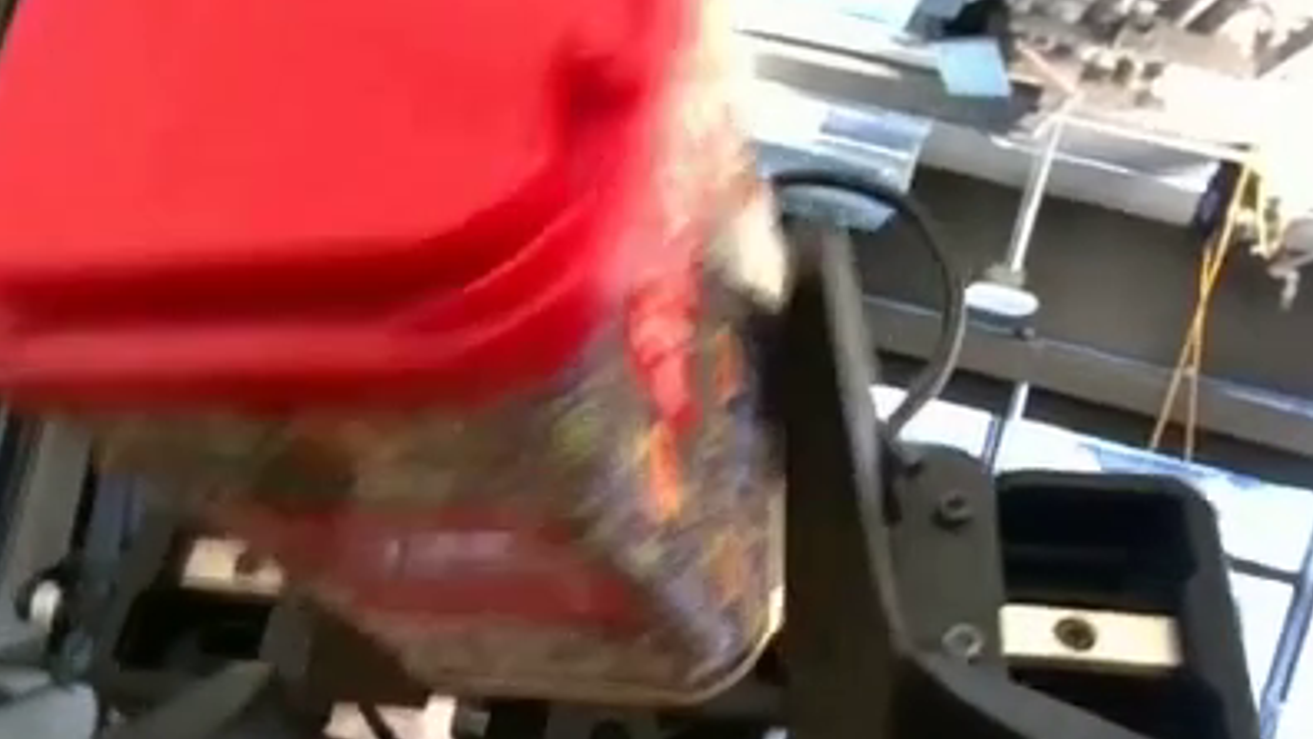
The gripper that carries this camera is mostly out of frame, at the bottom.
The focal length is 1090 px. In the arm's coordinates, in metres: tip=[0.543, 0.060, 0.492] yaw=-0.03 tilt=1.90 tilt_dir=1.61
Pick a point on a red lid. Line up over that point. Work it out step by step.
Red lid: at (339, 160)
Going straight down, the gripper lands at: (616, 716)
Gap right in the image: about -0.028 m
Gap up in the image: about -0.052 m (measured parallel to the ground, though from here the point appears above the landing spot)
Image right, in the arm's axes = (cos(yaw), sin(yaw)) = (cos(-0.03), sin(-0.03)) = (1.000, -0.030)
Image up, in the arm's axes = (-sin(yaw), cos(yaw)) = (0.030, 1.000)
Move = gap right * image right + gap up * image up = -0.028 * (1.000, -0.030) + (-0.052) * (0.030, 1.000) = (-0.030, -0.051) m
Target = tip + move = (0.543, 0.060) + (-0.030, -0.051) = (0.513, 0.009) m
Length of the move = sqrt((-0.030)^2 + (-0.051)^2) = 0.059 m
Lined up before moving (within 0.02 m)? 0.059 >= 0.02, so no
